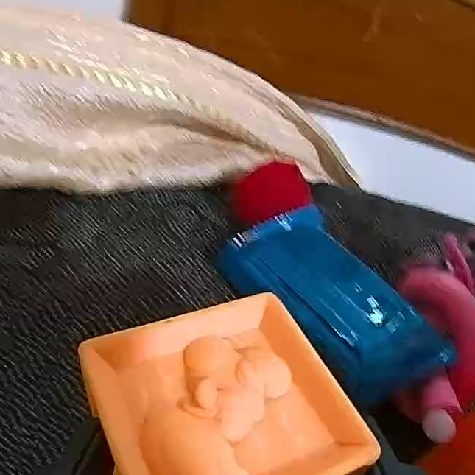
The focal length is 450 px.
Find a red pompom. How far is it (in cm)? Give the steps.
Pixel: (277, 187)
Edge pixels: (231, 205), (303, 178)
Span in the image = sqrt((303 - 231)^2 + (205 - 178)^2) = 77 px
Actual span: about 3.9 cm
Distance = focal length * actual span / span in the image = 450 * 3.9 / 77 = 22.8 cm
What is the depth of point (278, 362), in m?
0.108
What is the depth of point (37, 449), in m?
0.136
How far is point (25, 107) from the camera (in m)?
0.197
